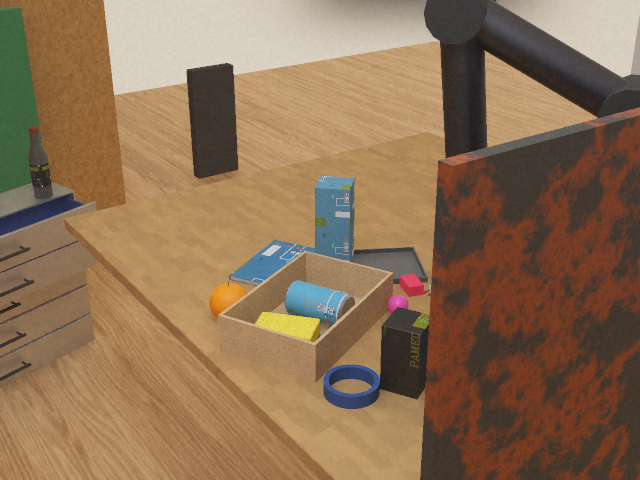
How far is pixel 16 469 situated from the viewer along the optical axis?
2418 mm

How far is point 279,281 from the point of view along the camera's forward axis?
1.659 metres

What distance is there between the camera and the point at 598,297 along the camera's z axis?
106.7 cm

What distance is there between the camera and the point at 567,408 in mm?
1119

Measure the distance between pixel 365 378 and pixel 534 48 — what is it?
0.605 m

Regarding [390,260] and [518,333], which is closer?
[518,333]

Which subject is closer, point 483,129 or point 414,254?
point 483,129

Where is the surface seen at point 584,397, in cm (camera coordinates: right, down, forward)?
(35.3, 21.0, 113.4)

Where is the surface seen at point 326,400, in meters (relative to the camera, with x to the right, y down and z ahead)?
(0.011, 0.264, 1.399)

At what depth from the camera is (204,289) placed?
174.7 cm

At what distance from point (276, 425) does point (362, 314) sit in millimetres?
301

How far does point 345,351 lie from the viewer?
1.526 m

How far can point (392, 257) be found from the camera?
1.869 metres

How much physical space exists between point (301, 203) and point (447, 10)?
2.968ft

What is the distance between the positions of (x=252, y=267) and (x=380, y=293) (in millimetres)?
330

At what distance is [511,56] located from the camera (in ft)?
4.430

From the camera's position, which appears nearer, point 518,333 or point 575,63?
point 518,333
